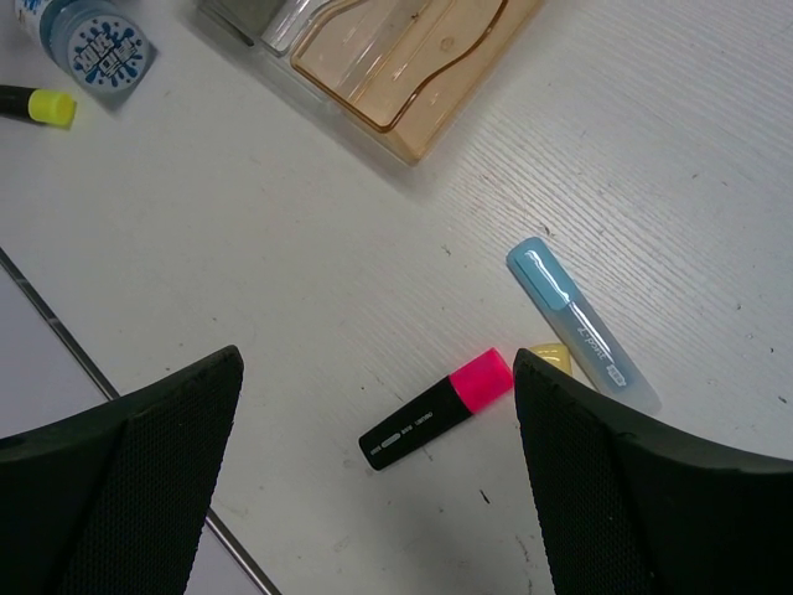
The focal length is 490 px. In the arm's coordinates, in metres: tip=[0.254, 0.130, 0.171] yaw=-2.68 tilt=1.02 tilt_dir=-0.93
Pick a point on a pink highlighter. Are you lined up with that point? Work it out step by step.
Pink highlighter: at (468, 389)
Going straight down, the gripper lands at: (460, 359)
Offset right in the image ≈ 0.007 m
Offset up in the image ≈ -0.018 m
Image right, in the arm's axes = (cos(yaw), sin(yaw)) = (cos(-2.68), sin(-2.68)) = (-0.895, -0.445)
Image up, in the arm's axes = (-sin(yaw), cos(yaw)) = (0.445, -0.895)
Move = offset right × image right + offset up × image up = 0.007 × (-0.895, -0.445) + (-0.018) × (0.445, -0.895) = (-0.014, 0.013) m
Target = tip + move = (0.254, 0.130) + (-0.014, 0.013) = (0.240, 0.143) m
Length of the move = √((-0.014)² + 0.013²) = 0.019 m
Lined up (within 0.02 m)? 0.019 < 0.02, so yes
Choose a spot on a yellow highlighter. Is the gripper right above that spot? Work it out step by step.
Yellow highlighter: at (42, 105)
Going straight down, the gripper lands at: (460, 359)
Offset right in the image ≈ -0.347 m
Offset up in the image ≈ 0.209 m
Image right, in the arm's axes = (cos(yaw), sin(yaw)) = (cos(-2.68), sin(-2.68)) = (-0.895, -0.445)
Image up, in the arm's axes = (-sin(yaw), cos(yaw)) = (0.445, -0.895)
Move = offset right × image right + offset up × image up = -0.347 × (-0.895, -0.445) + 0.209 × (0.445, -0.895) = (0.404, -0.033) m
Target = tip + move = (0.254, 0.130) + (0.404, -0.033) = (0.658, 0.097) m
Length of the move = √(0.404² + (-0.033)²) = 0.405 m
Lined up (within 0.02 m)? 0.405 ≥ 0.02, so no
